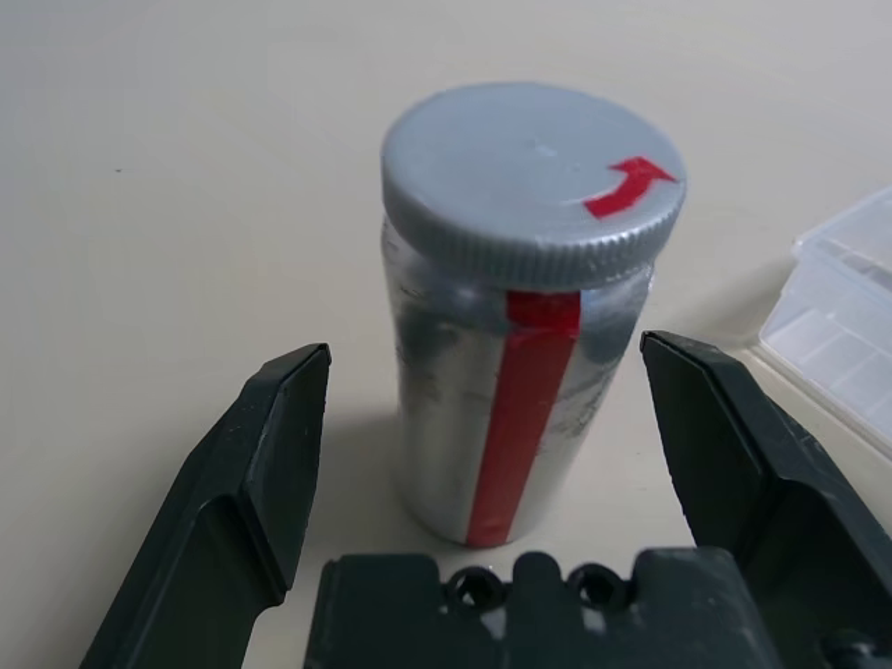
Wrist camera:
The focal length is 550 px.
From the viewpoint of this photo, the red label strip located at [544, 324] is 80 millimetres away.
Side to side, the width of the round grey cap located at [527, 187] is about 44 millimetres.
